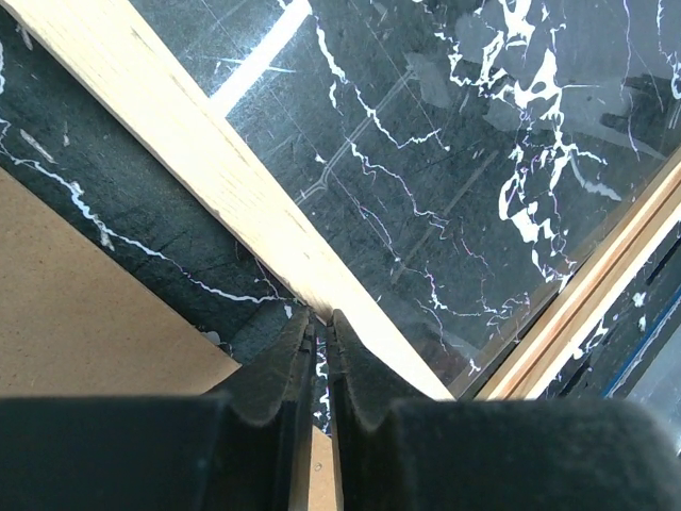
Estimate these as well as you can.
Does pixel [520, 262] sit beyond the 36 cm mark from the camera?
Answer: No
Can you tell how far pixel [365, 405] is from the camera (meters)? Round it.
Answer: 0.07 m
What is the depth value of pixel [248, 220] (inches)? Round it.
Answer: 5 in
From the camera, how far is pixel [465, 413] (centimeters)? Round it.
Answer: 3 cm
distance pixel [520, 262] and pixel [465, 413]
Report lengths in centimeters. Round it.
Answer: 23 cm
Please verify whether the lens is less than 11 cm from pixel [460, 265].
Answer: No
